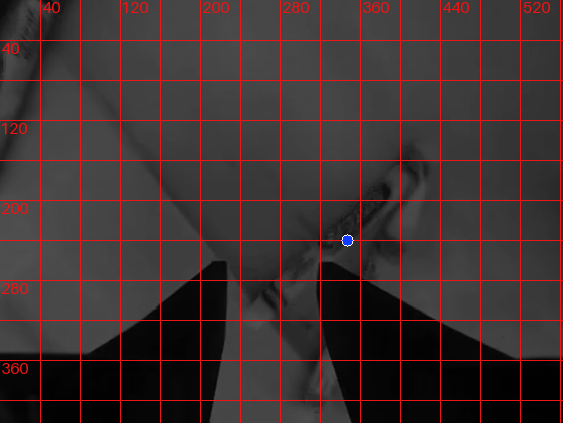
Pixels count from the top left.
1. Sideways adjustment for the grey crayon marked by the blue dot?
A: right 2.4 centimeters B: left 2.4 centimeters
A
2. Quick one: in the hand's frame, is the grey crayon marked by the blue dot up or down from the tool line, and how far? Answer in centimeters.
Up 0.6 centimeters
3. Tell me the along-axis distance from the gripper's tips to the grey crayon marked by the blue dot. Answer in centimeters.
1.6 centimeters
